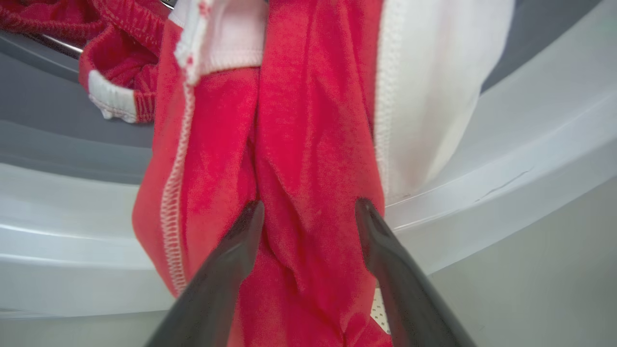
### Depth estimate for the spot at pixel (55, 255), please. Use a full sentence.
The camera is separated from the spot at pixel (55, 255) by 15.0cm.

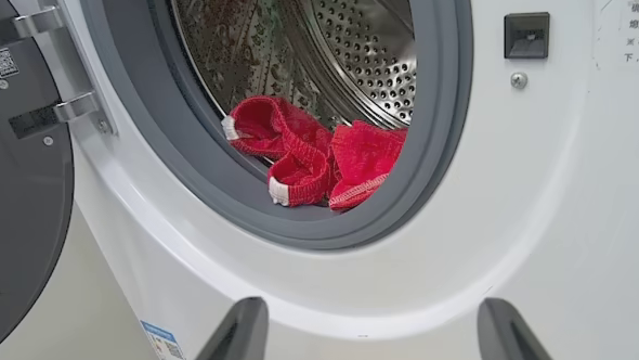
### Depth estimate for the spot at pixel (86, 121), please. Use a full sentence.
The camera is separated from the spot at pixel (86, 121) by 53.1cm.

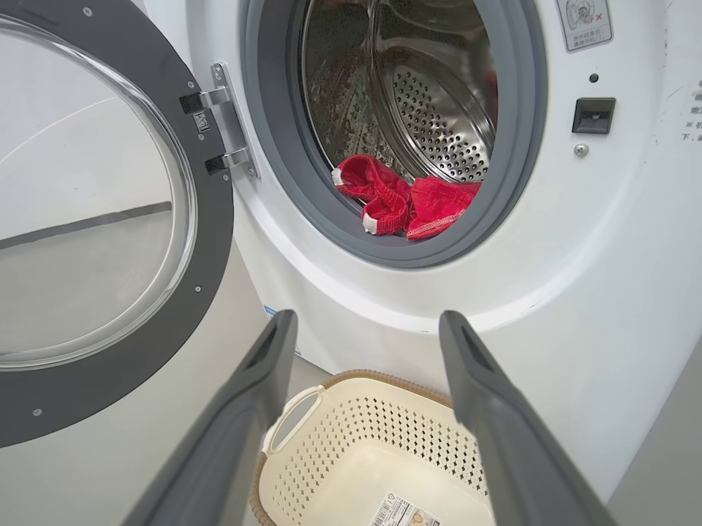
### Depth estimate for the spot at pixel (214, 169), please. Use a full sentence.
The camera is separated from the spot at pixel (214, 169) by 47.6cm.

